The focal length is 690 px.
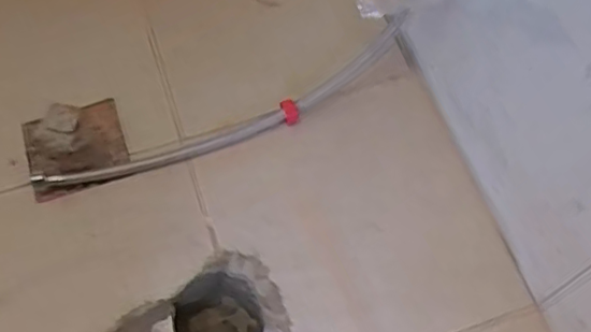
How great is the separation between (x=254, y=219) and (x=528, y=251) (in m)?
0.28

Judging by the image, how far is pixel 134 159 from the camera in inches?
30.26

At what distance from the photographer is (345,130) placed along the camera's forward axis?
79.3cm

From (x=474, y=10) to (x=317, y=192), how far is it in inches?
10.48

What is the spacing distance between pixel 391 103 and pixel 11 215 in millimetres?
446

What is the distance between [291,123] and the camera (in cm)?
79.1

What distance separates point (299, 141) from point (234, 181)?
8.7 centimetres

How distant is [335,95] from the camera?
0.80m

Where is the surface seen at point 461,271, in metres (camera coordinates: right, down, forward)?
(0.170, 0.108, 0.707)

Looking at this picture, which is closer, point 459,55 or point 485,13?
point 485,13

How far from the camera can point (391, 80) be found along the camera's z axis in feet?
2.63

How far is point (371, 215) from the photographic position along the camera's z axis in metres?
0.76

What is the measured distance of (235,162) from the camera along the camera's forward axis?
77.2cm

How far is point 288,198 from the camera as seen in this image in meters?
0.76

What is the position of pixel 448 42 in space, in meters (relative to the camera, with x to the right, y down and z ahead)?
(0.149, -0.120, 0.668)

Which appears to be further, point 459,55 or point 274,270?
point 274,270

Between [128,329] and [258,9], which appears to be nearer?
[128,329]

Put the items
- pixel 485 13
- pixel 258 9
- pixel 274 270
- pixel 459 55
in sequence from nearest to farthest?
pixel 485 13 → pixel 459 55 → pixel 274 270 → pixel 258 9

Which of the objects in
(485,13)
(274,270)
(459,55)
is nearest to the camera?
(485,13)

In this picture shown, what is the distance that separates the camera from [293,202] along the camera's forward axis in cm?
75.9

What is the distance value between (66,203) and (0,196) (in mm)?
73

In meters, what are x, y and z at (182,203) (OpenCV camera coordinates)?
(-0.124, 0.041, 0.755)

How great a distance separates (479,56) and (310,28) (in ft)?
1.36
